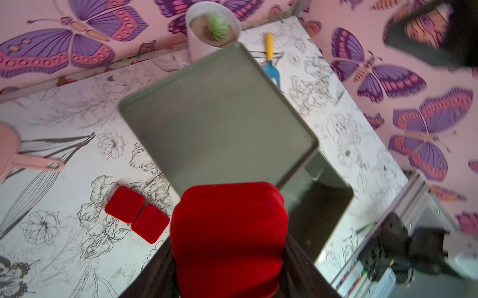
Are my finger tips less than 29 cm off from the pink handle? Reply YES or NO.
NO
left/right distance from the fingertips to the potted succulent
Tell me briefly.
Best guess: 4.1 cm to the left.
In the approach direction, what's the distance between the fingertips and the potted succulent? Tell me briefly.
39.8 cm in the pointing direction.
